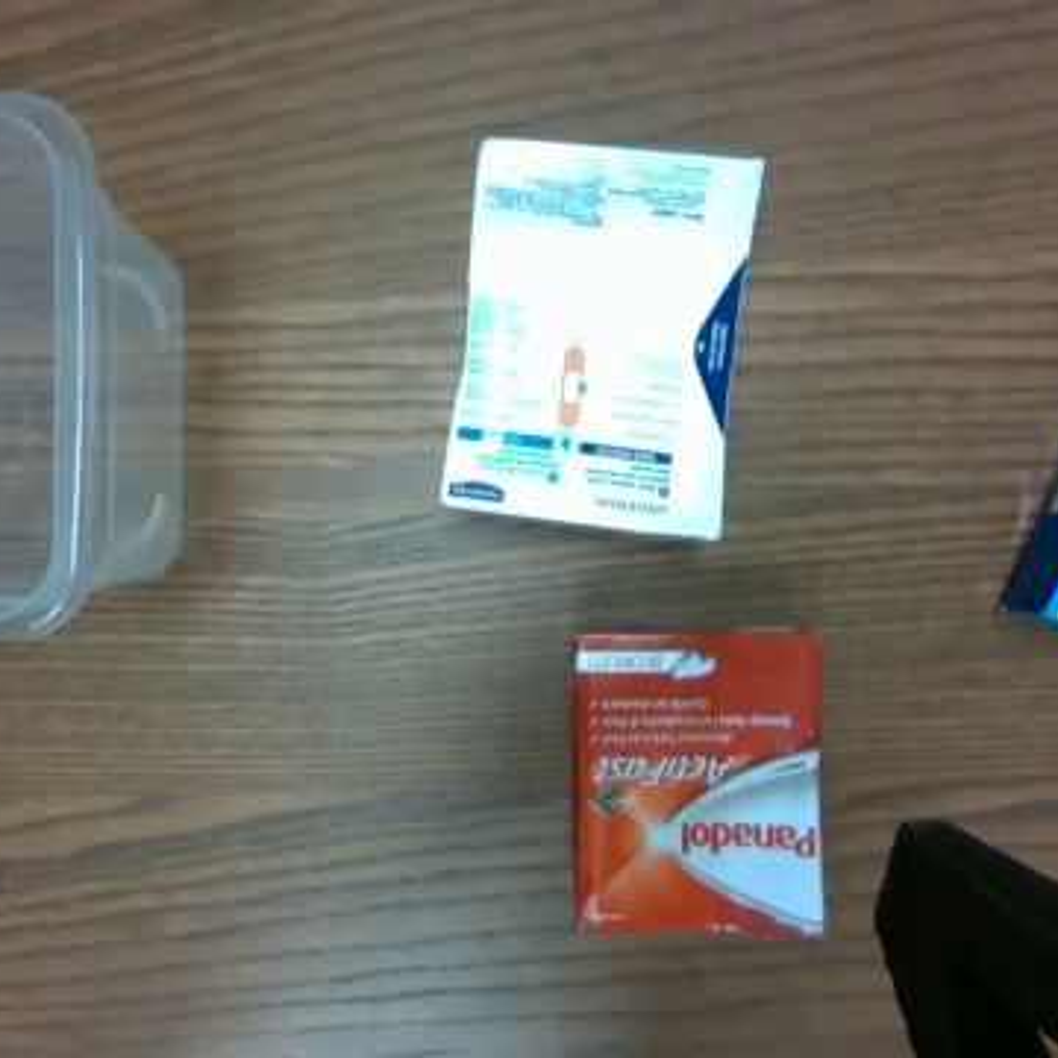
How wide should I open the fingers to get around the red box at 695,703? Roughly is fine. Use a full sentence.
Measured across, the red box at 695,703 comes to 68 mm.
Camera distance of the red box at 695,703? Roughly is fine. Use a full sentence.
The red box at 695,703 sits 275 mm from the camera.
